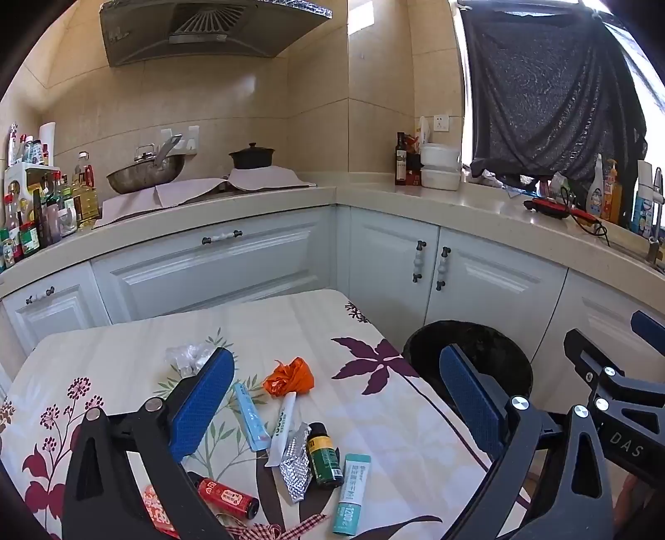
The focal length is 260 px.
Guess how far point (550, 312) is from the lens. Use a full sentence. Along the camera's viewing axis, point (550, 312) is 414 mm out.
Estimate depth: point (290, 466). Use a full sentence. The distance between the lens and point (290, 466) is 184 mm.
Does the camera see point (474, 128) from a shorter distance than point (332, 371)? No
